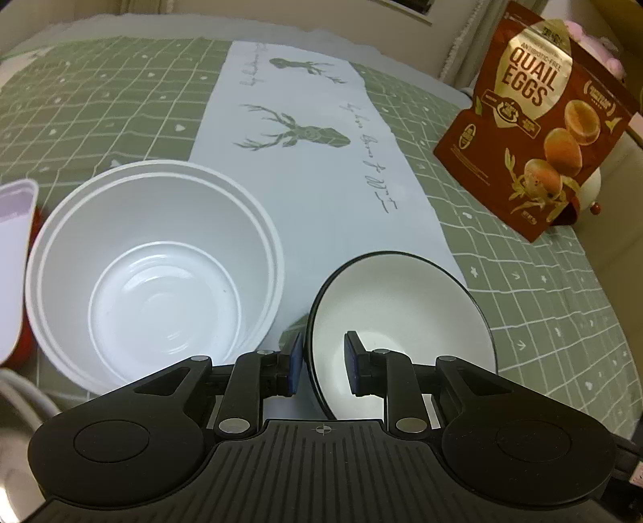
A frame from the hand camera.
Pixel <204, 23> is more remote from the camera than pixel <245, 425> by 58 cm.
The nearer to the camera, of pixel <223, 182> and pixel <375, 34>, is pixel <223, 182>.
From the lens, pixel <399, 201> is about 36 cm away.
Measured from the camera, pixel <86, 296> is 15 cm away.
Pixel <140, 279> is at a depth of 18 cm.
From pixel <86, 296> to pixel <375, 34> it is 207 cm.
